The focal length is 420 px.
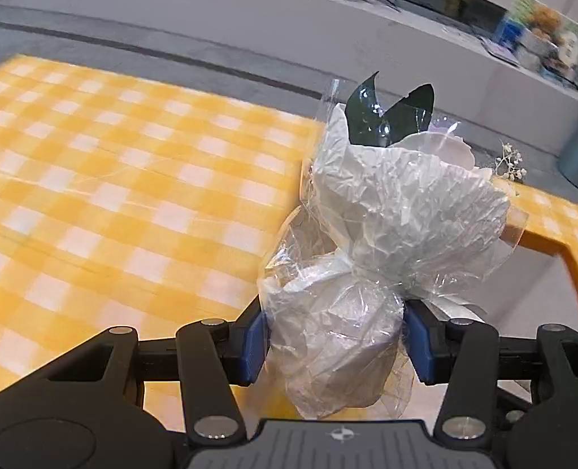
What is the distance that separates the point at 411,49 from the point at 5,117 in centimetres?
147.3

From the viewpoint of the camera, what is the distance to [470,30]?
5.177 ft

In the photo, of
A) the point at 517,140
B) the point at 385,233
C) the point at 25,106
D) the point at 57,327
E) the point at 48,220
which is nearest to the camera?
the point at 385,233

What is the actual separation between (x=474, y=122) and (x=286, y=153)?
1458mm

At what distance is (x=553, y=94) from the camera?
4.783 ft

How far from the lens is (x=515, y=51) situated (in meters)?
1.544

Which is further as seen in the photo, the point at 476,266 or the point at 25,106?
the point at 25,106

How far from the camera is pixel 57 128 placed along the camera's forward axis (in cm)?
41.6

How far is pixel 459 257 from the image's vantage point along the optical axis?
0.389 ft

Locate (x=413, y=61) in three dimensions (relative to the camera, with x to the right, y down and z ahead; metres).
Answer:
(0.482, -0.682, 1.513)

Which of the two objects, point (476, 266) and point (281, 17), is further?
point (281, 17)

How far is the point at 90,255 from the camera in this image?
320 mm

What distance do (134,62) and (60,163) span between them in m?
1.185

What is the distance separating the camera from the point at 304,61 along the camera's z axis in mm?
1602

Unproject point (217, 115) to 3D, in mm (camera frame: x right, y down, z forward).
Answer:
(-89, -142, 494)

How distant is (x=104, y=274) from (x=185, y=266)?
2.63 inches

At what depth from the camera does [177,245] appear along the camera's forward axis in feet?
1.148

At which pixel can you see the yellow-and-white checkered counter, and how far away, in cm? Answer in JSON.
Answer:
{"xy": [74, 178], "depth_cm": 37.3}
